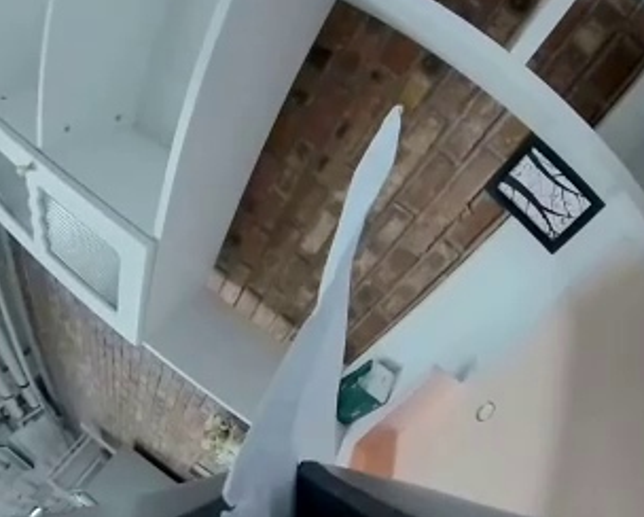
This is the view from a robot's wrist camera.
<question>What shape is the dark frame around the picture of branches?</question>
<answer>The dark frame is rectangular.</answer>
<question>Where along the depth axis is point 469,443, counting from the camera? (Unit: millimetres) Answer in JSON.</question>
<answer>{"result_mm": 339}</answer>
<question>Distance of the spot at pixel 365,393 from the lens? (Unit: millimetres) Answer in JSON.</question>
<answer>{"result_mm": 627}</answer>
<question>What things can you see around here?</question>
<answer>I can see a white cabinet, brick walls, a dark-framed picture of branches, a green and white item, and a long white piece of material in front of the camera.</answer>
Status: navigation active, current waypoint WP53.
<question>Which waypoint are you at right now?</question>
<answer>The current waypoint is WP53.</answer>
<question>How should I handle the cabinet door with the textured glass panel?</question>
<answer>Gently, by its knob or frame.</answer>
